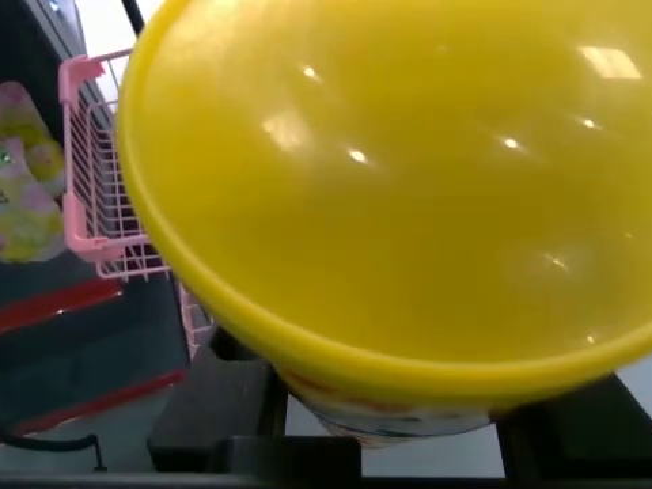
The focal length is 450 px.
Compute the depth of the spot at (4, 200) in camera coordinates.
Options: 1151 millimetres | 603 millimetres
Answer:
603 millimetres
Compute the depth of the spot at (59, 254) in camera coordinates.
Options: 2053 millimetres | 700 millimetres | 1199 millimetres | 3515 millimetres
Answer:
700 millimetres
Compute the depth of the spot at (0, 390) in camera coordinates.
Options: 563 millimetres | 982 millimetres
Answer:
982 millimetres
